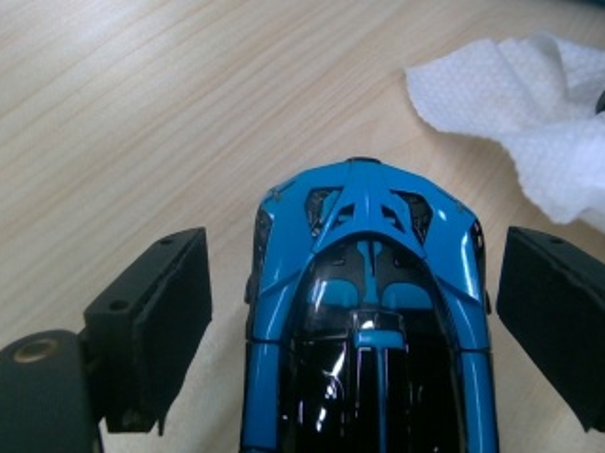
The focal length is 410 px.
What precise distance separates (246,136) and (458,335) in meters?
0.103

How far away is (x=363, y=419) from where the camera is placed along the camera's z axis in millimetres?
88

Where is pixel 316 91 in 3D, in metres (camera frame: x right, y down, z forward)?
(0.006, -0.055, 0.168)

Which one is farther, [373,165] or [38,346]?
[373,165]

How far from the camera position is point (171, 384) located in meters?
0.076

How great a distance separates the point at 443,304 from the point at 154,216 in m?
0.100

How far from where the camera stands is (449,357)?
0.101 m

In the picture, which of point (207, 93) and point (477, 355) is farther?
point (207, 93)

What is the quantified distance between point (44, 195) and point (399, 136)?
0.435ft

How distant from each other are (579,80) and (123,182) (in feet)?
0.622

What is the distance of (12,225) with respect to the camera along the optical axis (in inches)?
5.61

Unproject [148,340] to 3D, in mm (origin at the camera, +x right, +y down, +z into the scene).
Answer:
(-25, 19, 67)

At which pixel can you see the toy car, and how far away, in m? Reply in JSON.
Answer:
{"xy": [367, 312], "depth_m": 0.103}

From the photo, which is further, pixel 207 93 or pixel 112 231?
pixel 207 93

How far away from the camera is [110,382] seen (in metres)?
0.066

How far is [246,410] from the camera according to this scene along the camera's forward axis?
100mm

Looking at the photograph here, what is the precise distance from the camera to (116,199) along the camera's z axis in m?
0.147

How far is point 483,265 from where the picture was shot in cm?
11.4
